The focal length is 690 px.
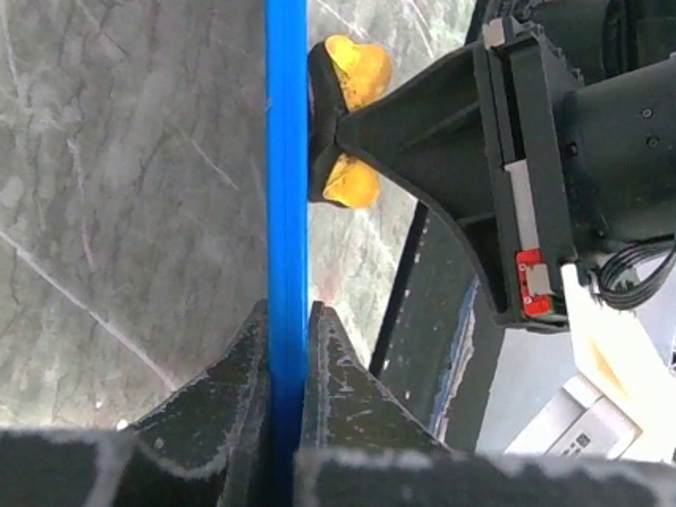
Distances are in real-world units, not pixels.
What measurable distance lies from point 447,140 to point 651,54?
0.522 feet

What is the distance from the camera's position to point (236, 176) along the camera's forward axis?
287 millimetres

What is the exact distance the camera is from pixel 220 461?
0.224ft

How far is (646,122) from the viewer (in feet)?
0.652

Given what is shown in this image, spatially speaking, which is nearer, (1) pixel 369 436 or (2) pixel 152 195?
(1) pixel 369 436

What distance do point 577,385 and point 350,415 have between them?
0.420ft

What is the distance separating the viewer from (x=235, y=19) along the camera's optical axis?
0.909 ft

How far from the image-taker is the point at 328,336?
0.391 ft

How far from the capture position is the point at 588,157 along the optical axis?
208 millimetres

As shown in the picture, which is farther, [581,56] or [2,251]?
[581,56]

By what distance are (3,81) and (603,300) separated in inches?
7.88

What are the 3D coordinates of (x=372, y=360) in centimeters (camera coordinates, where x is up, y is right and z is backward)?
(-5.8, 1.9, -37.2)

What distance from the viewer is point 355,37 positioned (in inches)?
13.03

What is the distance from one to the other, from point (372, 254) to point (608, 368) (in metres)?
0.178

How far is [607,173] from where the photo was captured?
0.206 meters

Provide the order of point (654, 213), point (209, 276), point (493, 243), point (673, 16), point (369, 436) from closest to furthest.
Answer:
point (369, 436) → point (654, 213) → point (493, 243) → point (209, 276) → point (673, 16)

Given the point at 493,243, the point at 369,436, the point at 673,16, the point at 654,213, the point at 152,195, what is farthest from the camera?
the point at 673,16

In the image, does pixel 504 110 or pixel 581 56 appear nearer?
pixel 504 110

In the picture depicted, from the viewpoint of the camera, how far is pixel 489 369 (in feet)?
1.473

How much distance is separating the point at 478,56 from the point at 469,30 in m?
0.191

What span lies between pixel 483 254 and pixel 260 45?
0.133m

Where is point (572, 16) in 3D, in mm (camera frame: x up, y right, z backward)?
(136, 135, -389)

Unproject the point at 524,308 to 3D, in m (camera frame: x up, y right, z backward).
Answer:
(-0.016, 0.056, -0.207)
